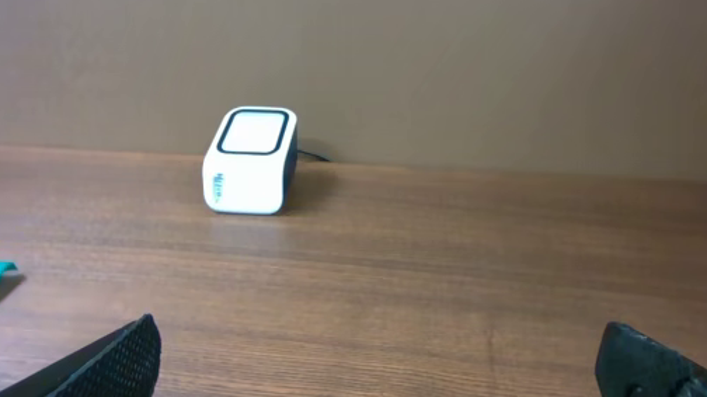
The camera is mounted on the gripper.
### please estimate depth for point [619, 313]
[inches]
14.4 in

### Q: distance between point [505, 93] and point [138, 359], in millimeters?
551 mm

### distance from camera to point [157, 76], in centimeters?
61.6 cm

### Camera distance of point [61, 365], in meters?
0.075 m

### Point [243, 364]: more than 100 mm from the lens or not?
Yes

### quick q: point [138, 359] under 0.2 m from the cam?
Yes

